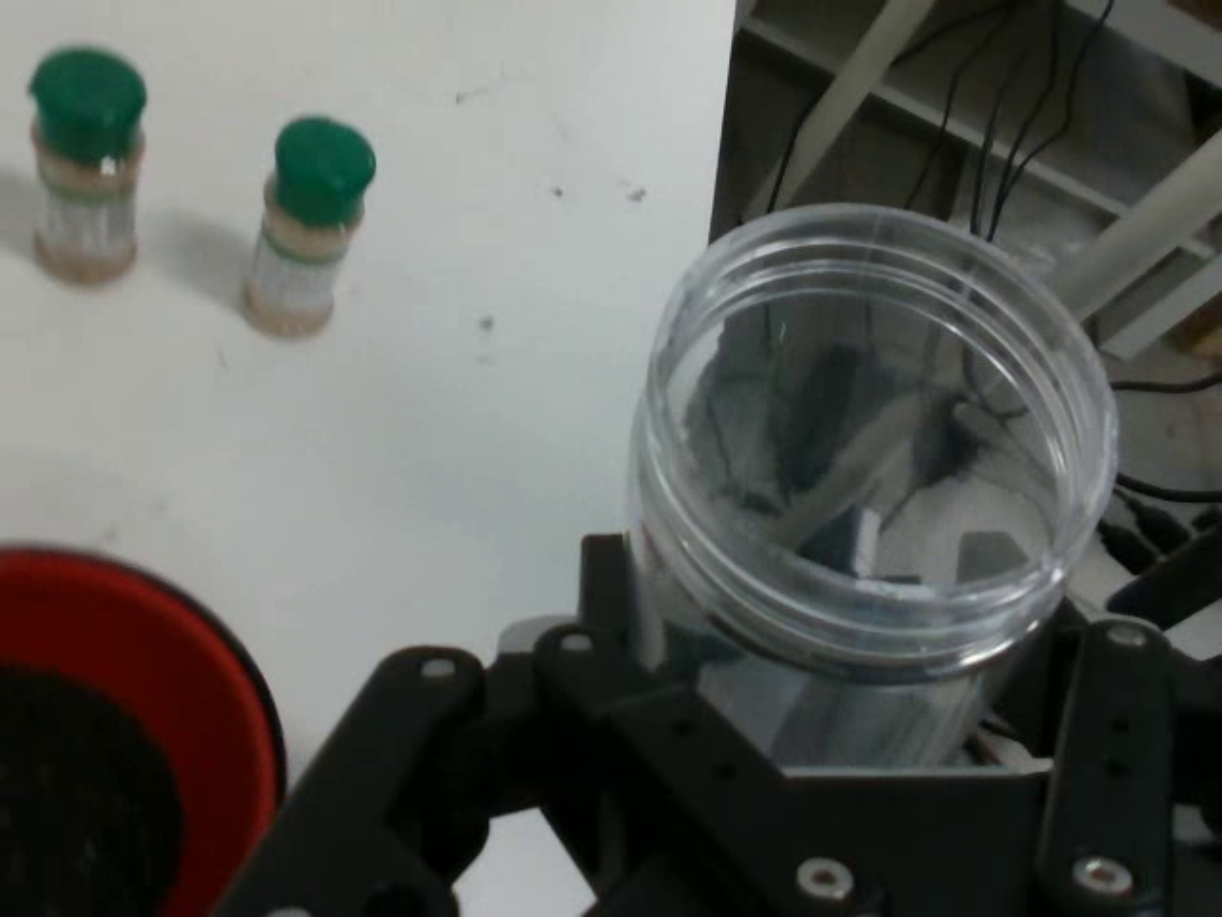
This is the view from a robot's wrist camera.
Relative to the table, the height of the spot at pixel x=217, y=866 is 0.04 m.
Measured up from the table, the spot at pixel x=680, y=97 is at 0.00 m.
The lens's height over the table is 0.43 m.
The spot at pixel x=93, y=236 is 0.04 m above the table.
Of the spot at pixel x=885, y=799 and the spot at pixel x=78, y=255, the spot at pixel x=885, y=799 is higher.
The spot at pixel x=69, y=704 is 0.02 m above the table.
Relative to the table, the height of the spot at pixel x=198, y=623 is 0.06 m.
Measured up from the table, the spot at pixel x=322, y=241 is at 0.07 m.
